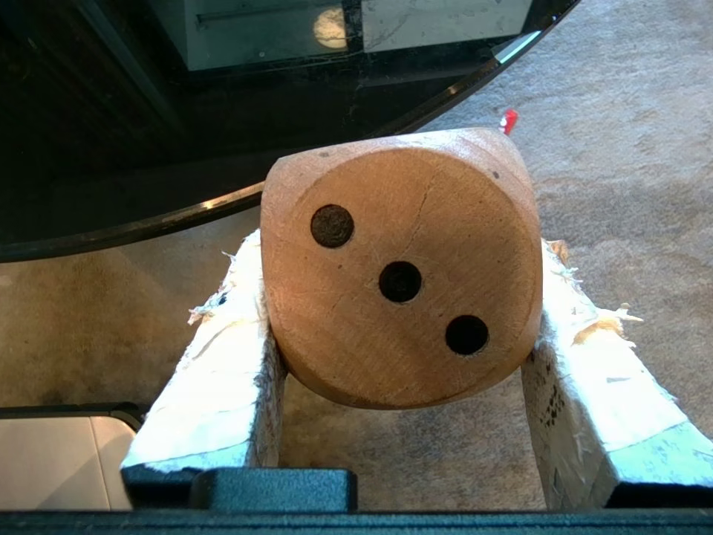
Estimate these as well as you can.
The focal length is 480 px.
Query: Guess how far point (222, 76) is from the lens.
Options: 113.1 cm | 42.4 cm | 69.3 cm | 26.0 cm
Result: 26.0 cm
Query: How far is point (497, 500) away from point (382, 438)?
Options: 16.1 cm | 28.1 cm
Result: 16.1 cm
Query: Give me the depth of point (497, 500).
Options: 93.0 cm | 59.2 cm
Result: 59.2 cm
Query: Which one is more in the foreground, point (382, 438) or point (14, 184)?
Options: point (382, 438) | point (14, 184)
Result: point (14, 184)
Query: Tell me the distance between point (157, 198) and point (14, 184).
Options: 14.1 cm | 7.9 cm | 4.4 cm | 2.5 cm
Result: 7.9 cm
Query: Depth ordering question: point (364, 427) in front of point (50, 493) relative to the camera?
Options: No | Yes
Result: No
